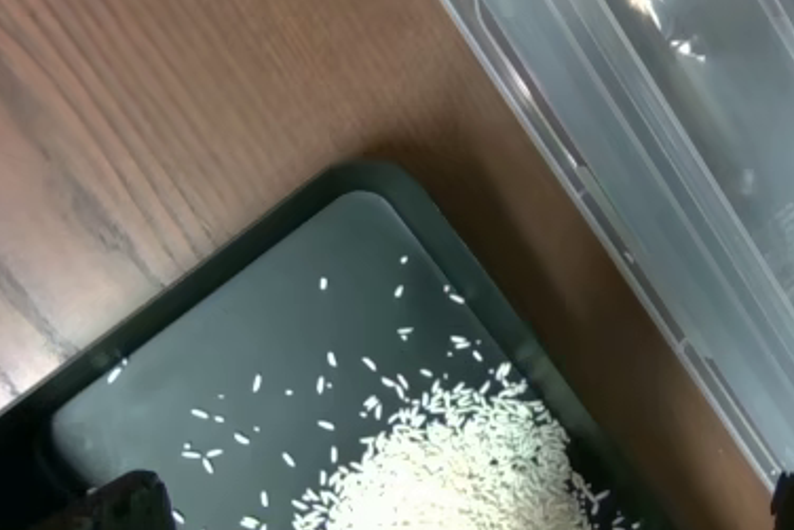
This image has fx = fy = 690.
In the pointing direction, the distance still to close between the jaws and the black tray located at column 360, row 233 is 0.190 m.
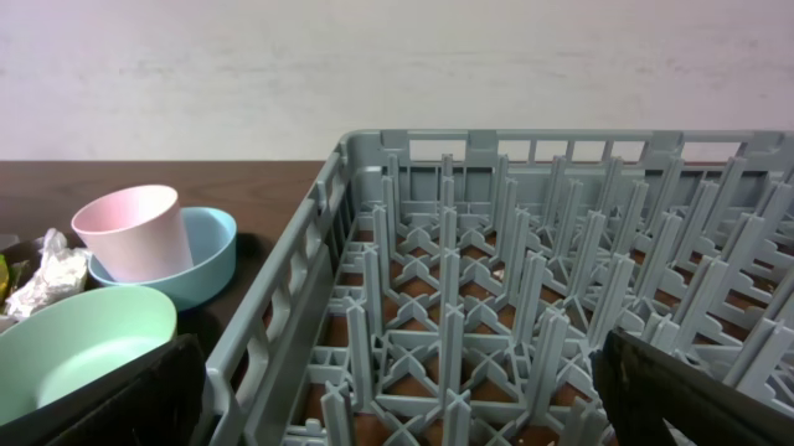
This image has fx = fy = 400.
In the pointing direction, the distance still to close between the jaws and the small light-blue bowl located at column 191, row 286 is 0.208 m.
